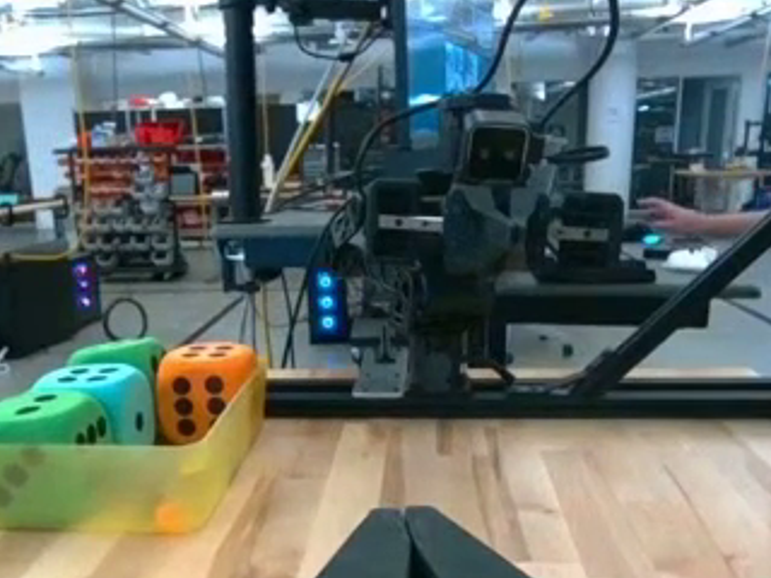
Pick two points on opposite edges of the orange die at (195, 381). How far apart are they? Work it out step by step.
Actual span ≈ 9.8 cm
Edge pixels: (159, 426), (228, 342)
Apparent span = √((228 - 159)² + (426 - 342)²) = 109 px
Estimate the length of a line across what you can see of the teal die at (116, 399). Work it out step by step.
Actual span ≈ 8.4 cm
Edge pixels: (68, 369), (154, 423)
Apparent span = √((154 - 68)² + (423 - 369)²) = 102 px
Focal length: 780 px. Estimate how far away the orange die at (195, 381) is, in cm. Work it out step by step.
Distance = focal length × actual span / apparent span = 780 × 9.8 / 109 = 70.1 cm
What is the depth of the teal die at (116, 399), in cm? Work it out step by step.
Distance = focal length × actual span / apparent span = 780 × 8.4 / 102 = 64.2 cm
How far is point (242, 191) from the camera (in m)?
1.220
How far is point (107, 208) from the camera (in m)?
5.231
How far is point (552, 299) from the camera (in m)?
1.062
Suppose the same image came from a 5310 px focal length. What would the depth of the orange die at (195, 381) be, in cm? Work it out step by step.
Distance = focal length × actual span / apparent span = 5310 × 9.8 / 109 = 477.4 cm
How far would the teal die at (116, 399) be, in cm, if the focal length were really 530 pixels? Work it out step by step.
Distance = focal length × actual span / apparent span = 530 × 8.4 / 102 = 43.6 cm
